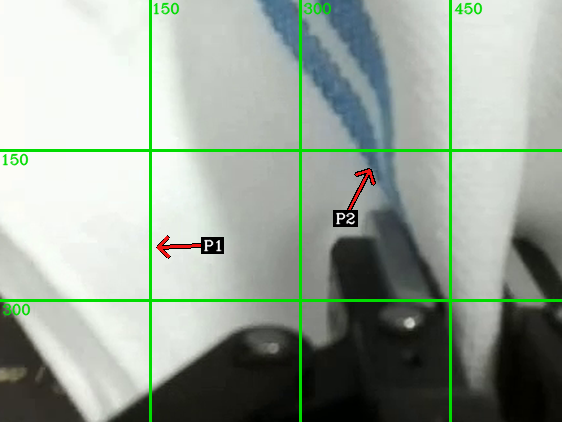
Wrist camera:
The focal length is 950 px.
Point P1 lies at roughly 174 mm from the camera.
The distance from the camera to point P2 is 162 mm.
